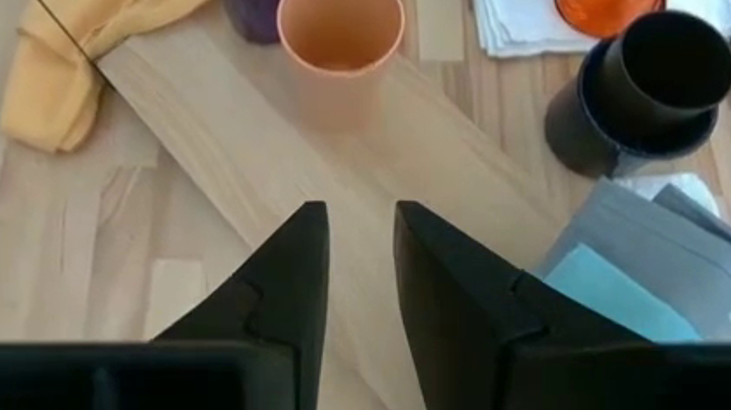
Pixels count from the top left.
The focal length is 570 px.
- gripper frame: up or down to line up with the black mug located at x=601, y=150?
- Down.
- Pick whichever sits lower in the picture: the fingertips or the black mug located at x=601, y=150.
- The fingertips.
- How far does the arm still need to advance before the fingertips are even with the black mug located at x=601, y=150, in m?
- 0.307 metres.
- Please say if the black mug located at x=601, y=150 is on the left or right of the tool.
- Right.
